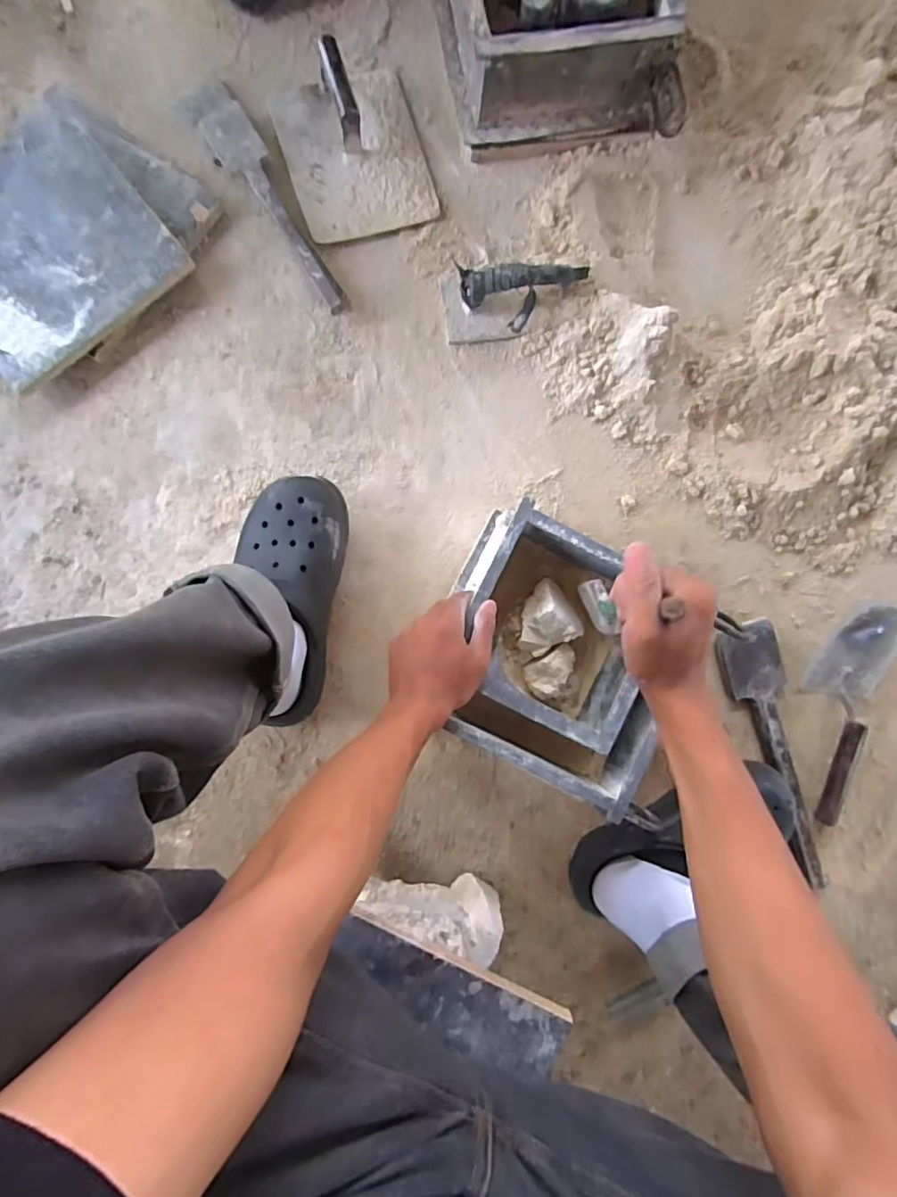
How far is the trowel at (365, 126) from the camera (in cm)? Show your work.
Endpoints: (324, 34), (390, 233)
Actual size: about 25.4 cm
Size in pixels = sqrt((390 - 324)^2 + (233 - 34)^2) = 210 px
Focal length: about 570 px
Depth = focal length * actual size / size in pixels = 570 * 25.4 / 210 = 68.9 cm
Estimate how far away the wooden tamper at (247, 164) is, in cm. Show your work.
Endpoints: (199, 89), (343, 312)
Actual size: about 31.7 cm
Size in pixels = sqrt((343 - 199)^2 + (312 - 89)^2) = 265 px
Depth = focal length * actual size / size in pixels = 570 * 31.7 / 265 = 68.2 cm
